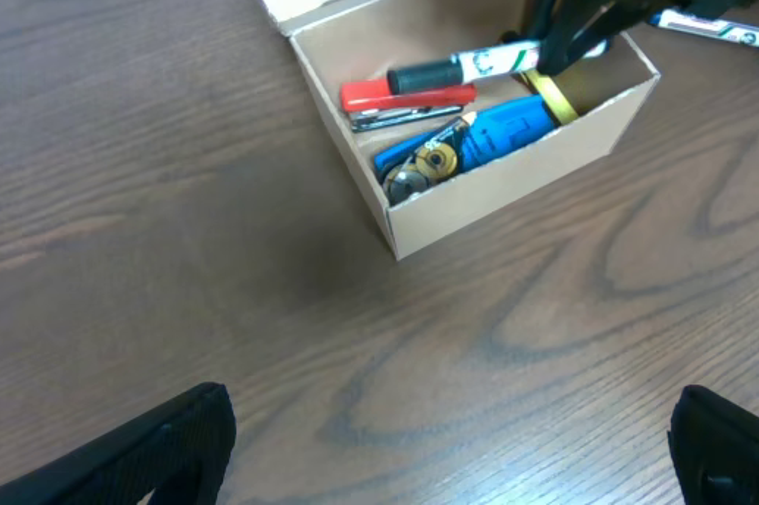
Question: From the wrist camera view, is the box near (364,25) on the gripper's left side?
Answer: yes

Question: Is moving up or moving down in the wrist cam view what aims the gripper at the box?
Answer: up

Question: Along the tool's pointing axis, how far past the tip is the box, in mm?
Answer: 277

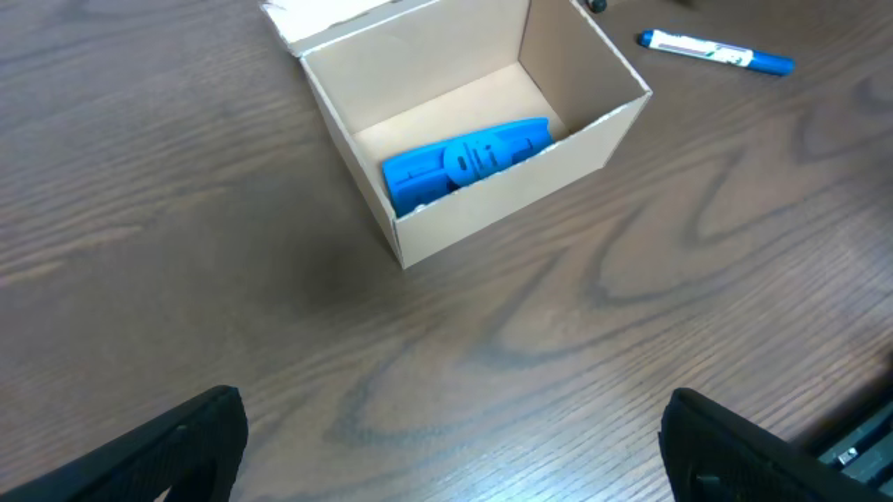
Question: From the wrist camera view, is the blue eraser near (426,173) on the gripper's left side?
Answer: yes

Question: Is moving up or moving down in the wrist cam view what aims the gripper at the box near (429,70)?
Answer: up

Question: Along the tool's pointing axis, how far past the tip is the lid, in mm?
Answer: 388

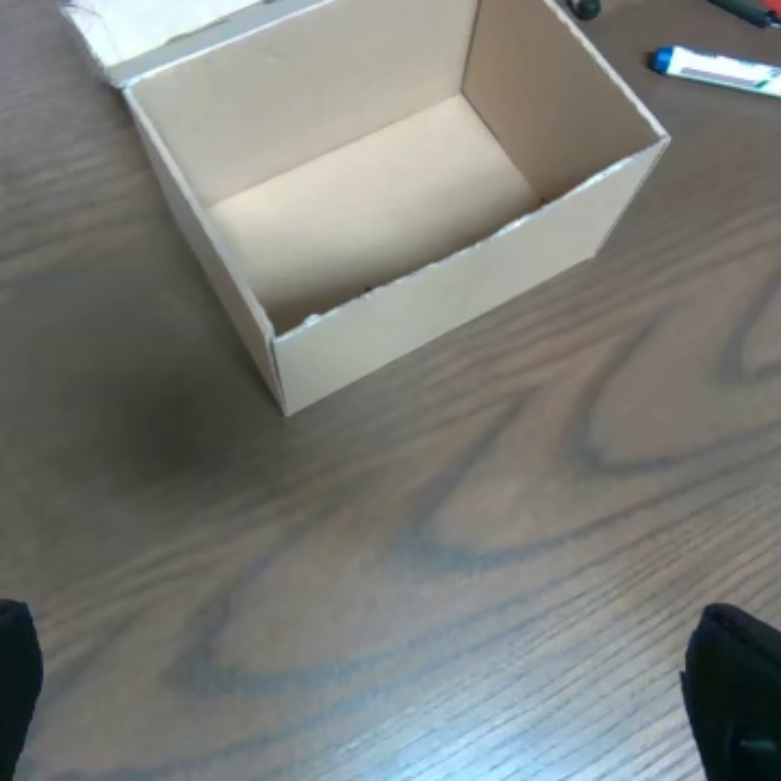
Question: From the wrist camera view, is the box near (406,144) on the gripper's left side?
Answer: no

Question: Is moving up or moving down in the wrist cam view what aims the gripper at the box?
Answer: up

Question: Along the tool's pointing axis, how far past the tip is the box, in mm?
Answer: 357

